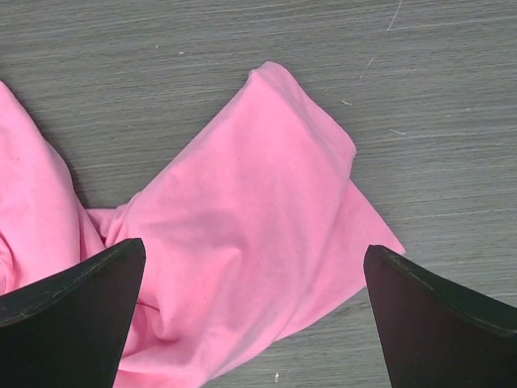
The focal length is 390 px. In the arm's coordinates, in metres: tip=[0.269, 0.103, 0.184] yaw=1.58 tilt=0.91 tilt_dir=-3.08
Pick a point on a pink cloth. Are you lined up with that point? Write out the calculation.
Pink cloth: at (256, 225)
Where the gripper would land if lowered vertically: (268, 235)
Error right in the image ≈ -0.010 m
Error up in the image ≈ 0.008 m
Image right, in the arm's axes = (cos(yaw), sin(yaw)) = (cos(1.58), sin(1.58)) = (-0.009, 1.000)
Image up, in the arm's axes = (-sin(yaw), cos(yaw)) = (-1.000, -0.009)
Move = error right × image right + error up × image up = -0.010 × (-0.009, 1.000) + 0.008 × (-1.000, -0.009) = (-0.008, -0.010) m
Target = tip + move = (0.269, 0.103) + (-0.008, -0.010) = (0.261, 0.093) m
Distance to move = √((-0.008)² + (-0.010)²) = 0.013 m
Lined up (within 0.02 m)? 0.013 < 0.02, so yes
